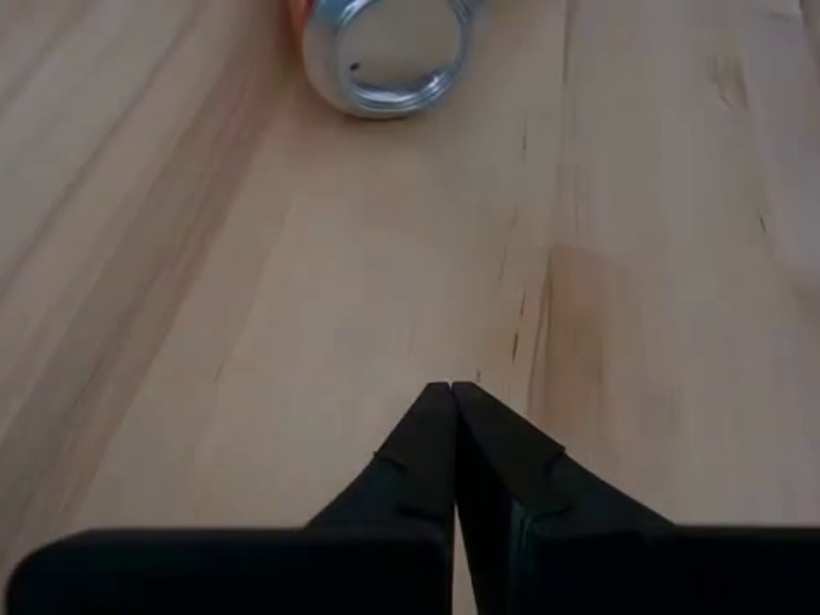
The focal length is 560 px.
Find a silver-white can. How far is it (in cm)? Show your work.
Location: (383, 45)
Endpoints: (303, 58), (465, 58)
Apparent span = 465 - 303 = 162 px
True span ≈ 6.1 cm
Distance from the camera = focal length × true span / apparent span = 560 × 6.1 / 162 = 21.1 cm
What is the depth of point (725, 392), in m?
0.180
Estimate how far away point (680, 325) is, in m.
0.191
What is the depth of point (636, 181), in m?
0.224
